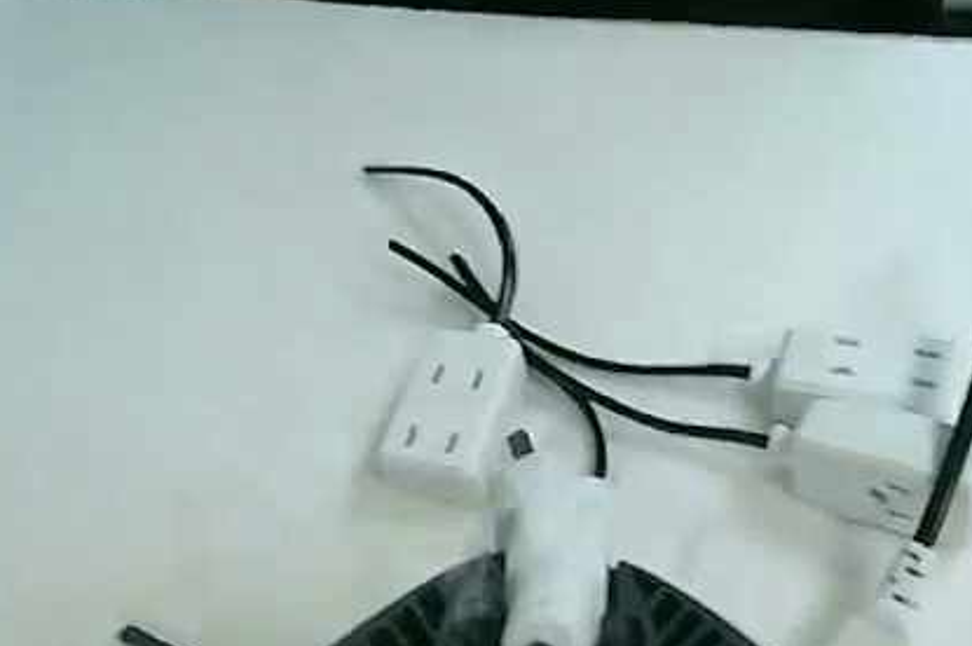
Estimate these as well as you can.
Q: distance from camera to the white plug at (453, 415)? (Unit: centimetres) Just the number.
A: 30.5
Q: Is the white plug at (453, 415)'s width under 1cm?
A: No
